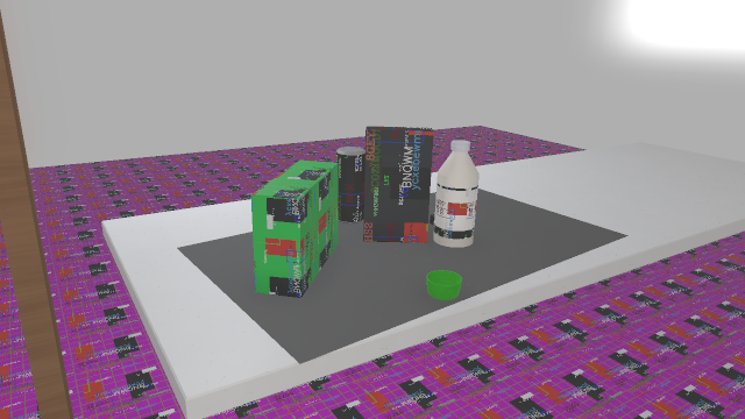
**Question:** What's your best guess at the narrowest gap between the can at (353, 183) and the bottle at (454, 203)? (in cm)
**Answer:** 14

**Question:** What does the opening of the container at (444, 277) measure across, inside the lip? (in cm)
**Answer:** 5

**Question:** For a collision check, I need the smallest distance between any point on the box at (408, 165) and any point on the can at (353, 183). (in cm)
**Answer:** 5

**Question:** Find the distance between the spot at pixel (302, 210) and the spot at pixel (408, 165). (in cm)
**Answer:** 25

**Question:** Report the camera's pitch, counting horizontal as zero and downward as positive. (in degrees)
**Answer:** 19

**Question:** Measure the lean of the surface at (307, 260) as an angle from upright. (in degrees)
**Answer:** 0

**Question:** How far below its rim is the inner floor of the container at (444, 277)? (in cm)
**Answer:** 2

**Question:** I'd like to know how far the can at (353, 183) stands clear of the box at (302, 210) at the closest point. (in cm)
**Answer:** 10

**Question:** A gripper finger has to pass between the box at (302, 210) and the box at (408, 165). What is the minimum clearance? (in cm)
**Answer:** 4

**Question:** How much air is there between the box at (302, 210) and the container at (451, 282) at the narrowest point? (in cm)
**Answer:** 16

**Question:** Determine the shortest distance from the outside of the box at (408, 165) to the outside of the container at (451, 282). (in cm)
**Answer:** 16

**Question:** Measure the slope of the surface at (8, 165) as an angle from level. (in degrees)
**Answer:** 90

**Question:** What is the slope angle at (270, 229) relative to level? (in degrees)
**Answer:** 90

